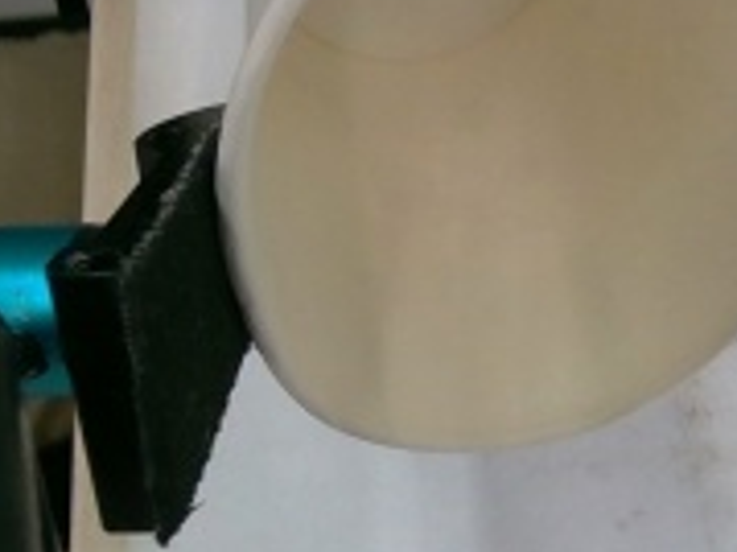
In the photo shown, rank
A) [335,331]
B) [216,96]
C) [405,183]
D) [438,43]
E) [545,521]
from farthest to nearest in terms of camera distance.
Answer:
1. [216,96]
2. [545,521]
3. [438,43]
4. [405,183]
5. [335,331]

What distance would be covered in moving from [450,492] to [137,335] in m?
0.166

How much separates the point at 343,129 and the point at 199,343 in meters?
0.052

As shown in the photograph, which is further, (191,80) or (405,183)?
(191,80)

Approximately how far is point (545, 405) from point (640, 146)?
3.4cm

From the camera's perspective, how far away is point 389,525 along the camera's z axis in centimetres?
22.3

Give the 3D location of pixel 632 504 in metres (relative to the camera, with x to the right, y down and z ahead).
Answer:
(0.066, 0.057, 0.221)

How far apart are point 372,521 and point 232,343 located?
144 mm

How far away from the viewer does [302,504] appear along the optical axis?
226 millimetres

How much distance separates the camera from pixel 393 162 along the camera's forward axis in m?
0.124

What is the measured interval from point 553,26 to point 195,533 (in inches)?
6.05

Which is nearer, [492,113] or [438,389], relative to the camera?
[438,389]

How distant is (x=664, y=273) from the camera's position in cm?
10.3

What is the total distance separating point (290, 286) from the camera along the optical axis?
94 mm

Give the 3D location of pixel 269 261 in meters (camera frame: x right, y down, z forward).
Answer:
(-0.009, -0.002, 0.089)

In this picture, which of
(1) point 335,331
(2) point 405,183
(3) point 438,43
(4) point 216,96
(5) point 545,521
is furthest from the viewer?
(4) point 216,96

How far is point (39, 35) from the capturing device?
0.419 metres

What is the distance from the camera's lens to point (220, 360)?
3.42 inches

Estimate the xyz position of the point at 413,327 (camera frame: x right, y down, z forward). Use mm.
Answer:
(6, 6, 105)

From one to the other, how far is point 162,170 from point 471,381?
42 millimetres

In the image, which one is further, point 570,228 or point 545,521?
point 545,521

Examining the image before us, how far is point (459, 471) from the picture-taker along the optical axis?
0.226 meters

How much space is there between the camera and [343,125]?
0.127m
